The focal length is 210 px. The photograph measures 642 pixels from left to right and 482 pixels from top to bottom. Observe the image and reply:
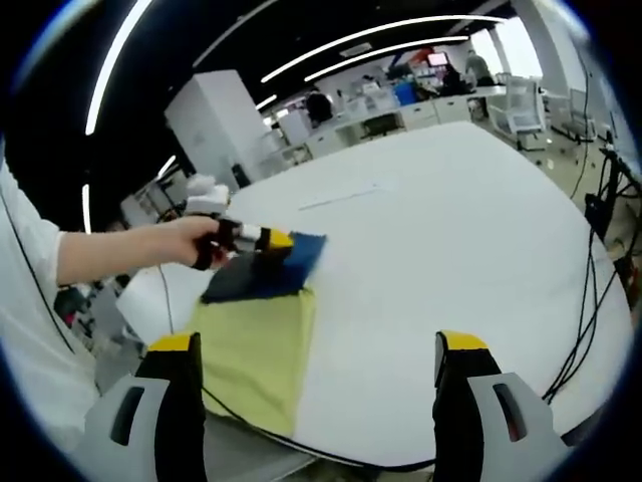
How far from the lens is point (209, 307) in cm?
44.6

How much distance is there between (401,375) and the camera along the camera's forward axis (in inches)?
7.30

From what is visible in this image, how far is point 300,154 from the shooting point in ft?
14.88

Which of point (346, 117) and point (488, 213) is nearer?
point (488, 213)

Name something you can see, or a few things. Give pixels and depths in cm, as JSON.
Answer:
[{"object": "garment", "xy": [256, 332], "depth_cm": 33.1}]

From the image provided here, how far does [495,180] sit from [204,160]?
11.800ft

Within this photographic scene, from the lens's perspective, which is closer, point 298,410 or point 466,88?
point 298,410

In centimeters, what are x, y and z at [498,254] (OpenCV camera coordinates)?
(26.3, 1.9, 22.7)

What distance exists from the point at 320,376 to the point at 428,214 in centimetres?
34.0

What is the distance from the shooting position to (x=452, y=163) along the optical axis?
1.583 ft

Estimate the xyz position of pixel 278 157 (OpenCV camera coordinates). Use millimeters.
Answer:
(-658, -1428, 3375)

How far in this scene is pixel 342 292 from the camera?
326mm

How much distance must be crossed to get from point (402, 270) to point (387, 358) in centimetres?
13.9

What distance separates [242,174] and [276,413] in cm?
306.6

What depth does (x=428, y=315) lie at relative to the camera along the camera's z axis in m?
0.23

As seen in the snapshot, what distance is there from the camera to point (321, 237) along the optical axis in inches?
18.56

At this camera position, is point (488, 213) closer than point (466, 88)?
Yes

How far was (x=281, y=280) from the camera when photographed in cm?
40.9
